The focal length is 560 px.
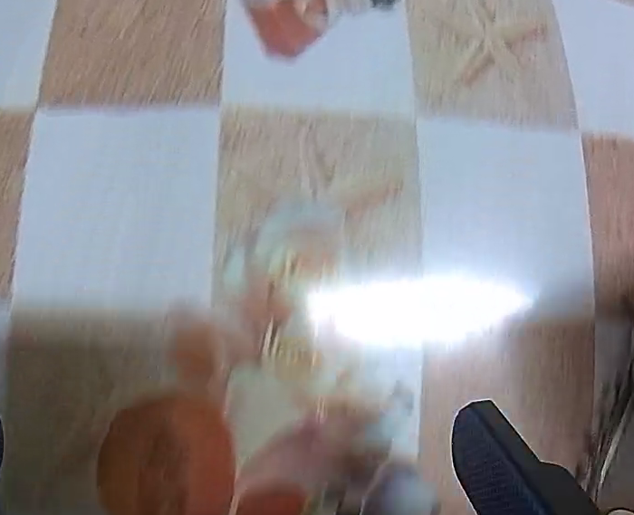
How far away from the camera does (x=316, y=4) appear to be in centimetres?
18.3

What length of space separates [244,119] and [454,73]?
0.246 feet

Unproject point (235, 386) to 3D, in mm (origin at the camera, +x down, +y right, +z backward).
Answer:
(38, -23, -159)

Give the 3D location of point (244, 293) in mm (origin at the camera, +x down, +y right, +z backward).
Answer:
(11, -21, -164)

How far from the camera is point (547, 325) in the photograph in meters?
0.172

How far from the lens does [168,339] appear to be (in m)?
0.159

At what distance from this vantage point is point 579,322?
0.570ft

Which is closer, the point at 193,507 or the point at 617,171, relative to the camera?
the point at 193,507

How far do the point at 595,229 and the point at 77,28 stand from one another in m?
0.195

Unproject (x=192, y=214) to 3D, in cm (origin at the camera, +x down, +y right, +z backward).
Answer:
(-1.3, -3.7, -16.6)

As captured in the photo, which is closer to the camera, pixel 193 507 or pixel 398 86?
pixel 193 507

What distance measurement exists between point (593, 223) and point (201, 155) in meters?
0.136

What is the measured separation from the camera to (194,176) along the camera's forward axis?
16.8cm

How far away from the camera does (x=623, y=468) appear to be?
0.167 metres

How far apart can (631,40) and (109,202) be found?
216 mm

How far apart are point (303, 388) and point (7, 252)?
0.102 m

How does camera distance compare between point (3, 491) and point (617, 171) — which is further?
point (617, 171)

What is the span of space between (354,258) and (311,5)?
0.296 feet

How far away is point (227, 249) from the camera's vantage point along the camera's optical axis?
0.165m

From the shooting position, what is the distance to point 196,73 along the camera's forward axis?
0.174 meters

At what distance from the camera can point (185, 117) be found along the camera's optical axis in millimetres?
171
